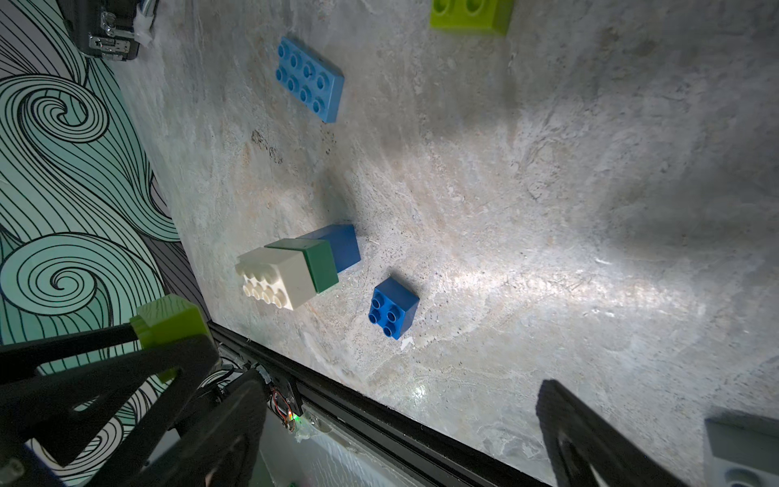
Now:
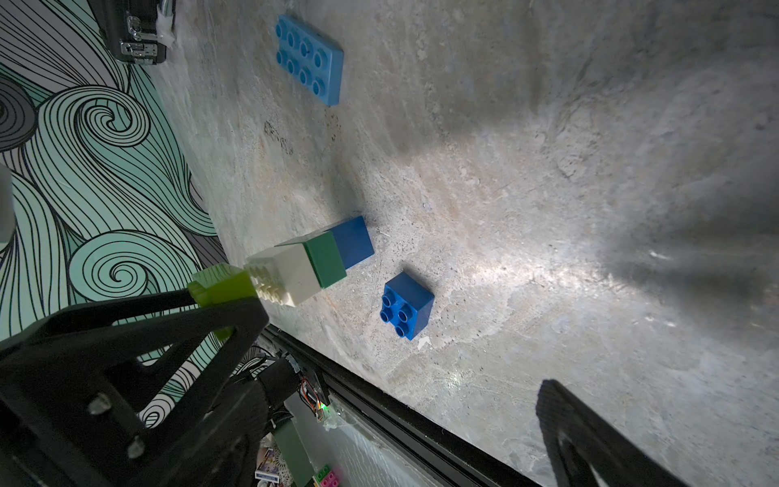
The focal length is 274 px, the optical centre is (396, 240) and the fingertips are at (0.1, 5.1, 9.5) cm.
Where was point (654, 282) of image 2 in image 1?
[598, 282]
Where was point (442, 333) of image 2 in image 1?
[425, 333]
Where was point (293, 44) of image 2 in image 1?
[296, 65]
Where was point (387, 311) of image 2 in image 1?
[375, 313]
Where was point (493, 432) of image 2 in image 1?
[469, 422]
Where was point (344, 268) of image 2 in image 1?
[336, 274]
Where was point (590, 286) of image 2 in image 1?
[552, 286]
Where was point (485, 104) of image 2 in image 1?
[470, 136]
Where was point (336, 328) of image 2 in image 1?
[316, 334]
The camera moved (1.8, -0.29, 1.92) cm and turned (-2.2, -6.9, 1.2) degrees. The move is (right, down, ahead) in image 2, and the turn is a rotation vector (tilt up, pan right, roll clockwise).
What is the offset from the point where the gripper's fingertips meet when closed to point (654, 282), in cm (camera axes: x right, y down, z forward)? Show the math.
Same point in image 1: (598, 282)
Lens distortion: small, but non-square pixels can throw off triangulation
Estimated depth ≈ 10.5 cm
Right of the camera = (x - centre x) * depth / focal length = (654 - 396) * 10.5 / 274 = 9.9 cm
Down from the camera = (y - centre y) * depth / focal length = (282 - 240) * 10.5 / 274 = 1.6 cm
From the fingertips = (right, down, depth) - fingertips = (9.9, 1.6, 10.5) - (0.1, 5.1, 9.5) = (9.8, -3.5, 1.0) cm
Would closing now pinch that exact spot? no
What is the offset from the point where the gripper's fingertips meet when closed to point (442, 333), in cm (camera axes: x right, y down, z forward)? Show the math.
Same point in image 1: (425, 333)
Lens distortion: small
Without the rotation = (425, 333) rotated by (2.2, 6.9, -1.2) degrees = (460, 322)
Shift in x = 460 - 442 = 18 px
Pixels from centre = 460 - 396 = 64 px
Depth = (focal length * move right - pixels from centre * move ahead) / shift = (274 * 1.8 - 64 * 1.92) / 18 = (493.2 - 122.88) / 18 = 370.32 / 18 = 20.6 cm
Right of the camera ≈ 3.5 cm
Down from the camera ≈ 6.6 cm
From the fingertips = (right, down, depth) - fingertips = (3.5, 6.6, 20.6) - (0.1, 5.1, 9.5) = (3.4, 1.5, 11.1) cm
Would closing now pinch that exact spot? no
